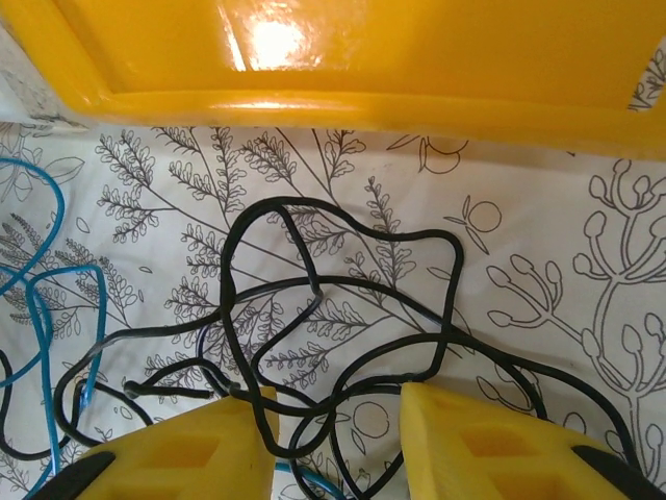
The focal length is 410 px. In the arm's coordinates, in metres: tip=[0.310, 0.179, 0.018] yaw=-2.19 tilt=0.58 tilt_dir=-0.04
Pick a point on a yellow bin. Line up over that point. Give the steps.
Yellow bin: at (311, 105)
Spot straight below the gripper: (349, 396)
Offset right in the image ≈ 0.006 m, ignoring height (the point only appears left of the landing spot because of the viewpoint)
Offset up in the image ≈ 0.058 m
Image right, in the arm's axes = (cos(yaw), sin(yaw)) = (cos(-2.19), sin(-2.19)) = (-0.580, -0.814)
Image up, in the arm's axes = (-sin(yaw), cos(yaw)) = (0.814, -0.580)
Move = offset right × image right + offset up × image up = 0.006 × (-0.580, -0.814) + 0.058 × (0.814, -0.580) = (0.044, -0.039) m
Goal = tip + move = (0.310, 0.179) + (0.044, -0.039) = (0.354, 0.140) m
Distance to move = √(0.044² + (-0.039)²) = 0.059 m
Lined up before moving (within 0.02 m)? 0.059 ≥ 0.02, so no
